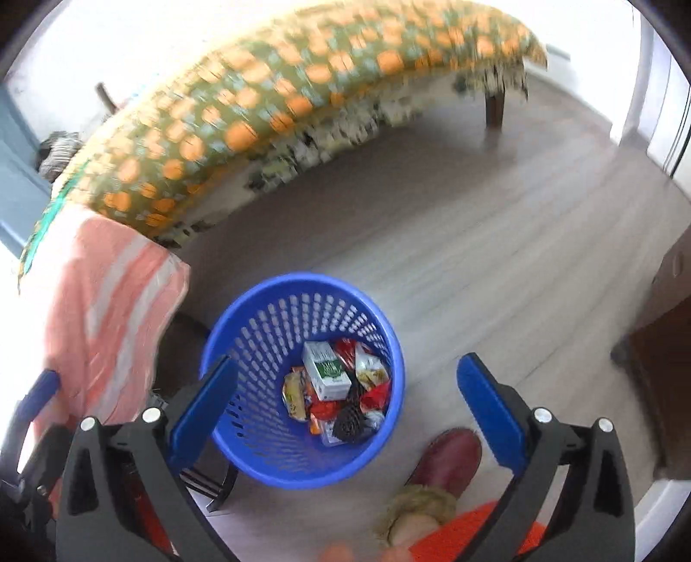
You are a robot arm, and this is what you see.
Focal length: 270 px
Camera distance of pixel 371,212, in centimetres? 68.5
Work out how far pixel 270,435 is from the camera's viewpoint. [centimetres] 35.1
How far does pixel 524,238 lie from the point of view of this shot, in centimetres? 54.2
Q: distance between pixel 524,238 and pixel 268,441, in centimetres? 68.6
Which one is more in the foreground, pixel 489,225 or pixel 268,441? pixel 268,441
